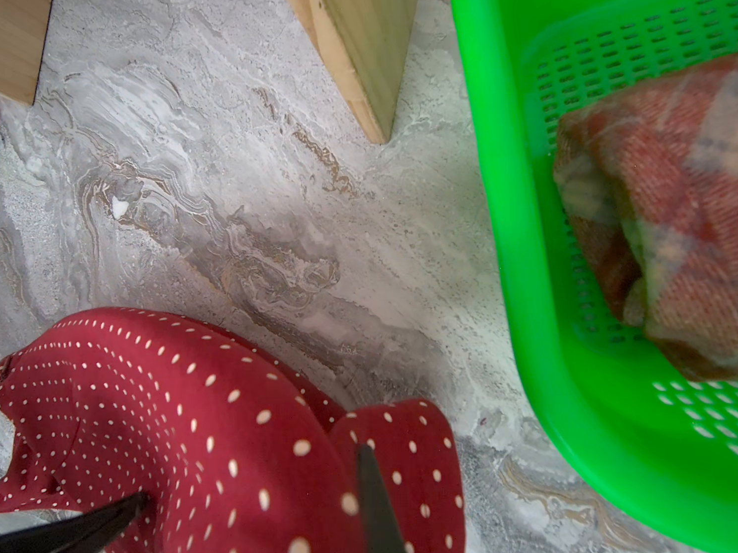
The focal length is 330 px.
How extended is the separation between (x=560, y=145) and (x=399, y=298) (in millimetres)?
124

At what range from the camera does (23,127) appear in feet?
1.08

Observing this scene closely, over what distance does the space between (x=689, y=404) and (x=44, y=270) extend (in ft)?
1.64

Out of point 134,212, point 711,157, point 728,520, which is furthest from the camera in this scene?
point 134,212

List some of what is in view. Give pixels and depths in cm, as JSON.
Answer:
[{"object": "plaid skirt", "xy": [695, 214], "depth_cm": 13.5}]

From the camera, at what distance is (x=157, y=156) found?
0.941ft

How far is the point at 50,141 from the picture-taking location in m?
0.32

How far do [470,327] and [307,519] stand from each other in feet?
0.55

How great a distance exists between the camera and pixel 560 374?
13.1 centimetres

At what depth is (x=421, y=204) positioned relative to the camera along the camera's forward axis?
0.23 metres

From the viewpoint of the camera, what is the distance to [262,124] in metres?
0.27

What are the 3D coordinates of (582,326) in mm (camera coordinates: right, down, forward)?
(125, 27, 207)

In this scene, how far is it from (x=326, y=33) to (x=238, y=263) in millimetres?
177

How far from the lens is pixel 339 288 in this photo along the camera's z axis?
0.799 ft

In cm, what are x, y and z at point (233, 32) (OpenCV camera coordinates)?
(-11.5, -19.3, 27.5)

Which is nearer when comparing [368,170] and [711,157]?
[711,157]

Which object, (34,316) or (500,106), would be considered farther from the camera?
(34,316)

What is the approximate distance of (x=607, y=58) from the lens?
8.25 inches
